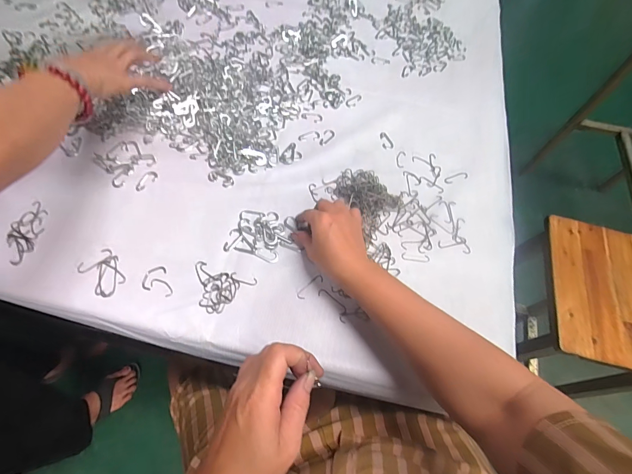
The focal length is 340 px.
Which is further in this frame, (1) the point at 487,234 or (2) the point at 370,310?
(1) the point at 487,234

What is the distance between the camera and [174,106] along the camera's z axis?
556 millimetres

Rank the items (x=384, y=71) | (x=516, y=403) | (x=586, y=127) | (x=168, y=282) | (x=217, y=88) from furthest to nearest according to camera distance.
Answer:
1. (x=586, y=127)
2. (x=384, y=71)
3. (x=217, y=88)
4. (x=168, y=282)
5. (x=516, y=403)

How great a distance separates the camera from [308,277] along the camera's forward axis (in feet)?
1.51

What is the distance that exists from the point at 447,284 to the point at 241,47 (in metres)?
0.57

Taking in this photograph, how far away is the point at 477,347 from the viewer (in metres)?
0.33

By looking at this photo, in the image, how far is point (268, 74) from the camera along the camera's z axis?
2.074ft

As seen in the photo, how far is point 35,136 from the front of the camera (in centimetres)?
30.3

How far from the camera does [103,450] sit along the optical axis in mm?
1014

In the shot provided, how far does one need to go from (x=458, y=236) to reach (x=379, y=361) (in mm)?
221

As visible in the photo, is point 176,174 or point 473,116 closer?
point 176,174

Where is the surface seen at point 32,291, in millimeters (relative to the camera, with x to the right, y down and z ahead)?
(-345, 67, 417)

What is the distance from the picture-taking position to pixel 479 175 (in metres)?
0.55

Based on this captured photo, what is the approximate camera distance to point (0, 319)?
101.7 cm

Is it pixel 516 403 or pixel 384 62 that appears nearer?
pixel 516 403

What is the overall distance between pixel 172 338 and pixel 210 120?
346mm

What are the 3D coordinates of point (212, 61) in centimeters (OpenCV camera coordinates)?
(-19.1, -32.4, 63.1)

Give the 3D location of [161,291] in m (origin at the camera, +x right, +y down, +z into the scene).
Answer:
(-0.197, 0.070, 0.436)

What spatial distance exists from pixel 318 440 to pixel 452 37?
0.79m

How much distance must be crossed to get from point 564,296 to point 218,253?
650mm

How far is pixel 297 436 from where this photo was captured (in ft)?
0.85

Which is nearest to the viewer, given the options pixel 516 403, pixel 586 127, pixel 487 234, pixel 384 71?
pixel 516 403

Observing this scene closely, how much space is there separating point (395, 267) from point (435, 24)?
1.919 ft
